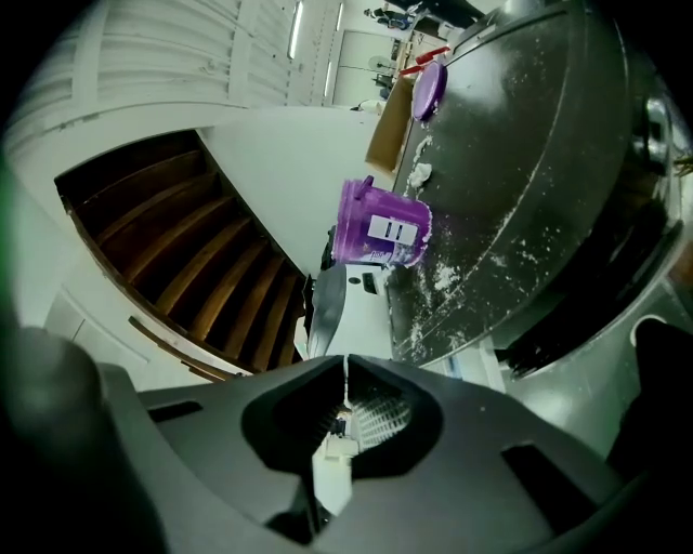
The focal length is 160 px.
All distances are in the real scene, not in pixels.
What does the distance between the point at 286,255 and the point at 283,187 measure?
0.755m

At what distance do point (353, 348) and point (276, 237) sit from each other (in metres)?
1.501

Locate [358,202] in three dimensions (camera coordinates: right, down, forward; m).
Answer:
(0.020, -0.111, 0.242)

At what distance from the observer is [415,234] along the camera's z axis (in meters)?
0.264

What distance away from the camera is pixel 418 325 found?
25.9cm

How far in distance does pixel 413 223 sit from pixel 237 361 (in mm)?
1310

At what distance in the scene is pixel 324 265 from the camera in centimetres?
122.7

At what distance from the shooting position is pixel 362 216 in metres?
0.247

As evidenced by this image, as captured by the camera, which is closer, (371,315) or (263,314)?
(371,315)

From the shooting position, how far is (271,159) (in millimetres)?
1139

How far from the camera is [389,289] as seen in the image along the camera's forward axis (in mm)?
439

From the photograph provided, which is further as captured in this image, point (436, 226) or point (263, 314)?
point (263, 314)

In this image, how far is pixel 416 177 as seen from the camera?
1.009 feet

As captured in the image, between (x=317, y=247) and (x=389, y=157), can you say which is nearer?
(x=389, y=157)

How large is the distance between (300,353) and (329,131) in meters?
1.521

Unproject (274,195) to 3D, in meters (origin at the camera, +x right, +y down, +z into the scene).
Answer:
(-0.654, -0.722, 1.344)

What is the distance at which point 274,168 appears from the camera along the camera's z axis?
3.897 ft
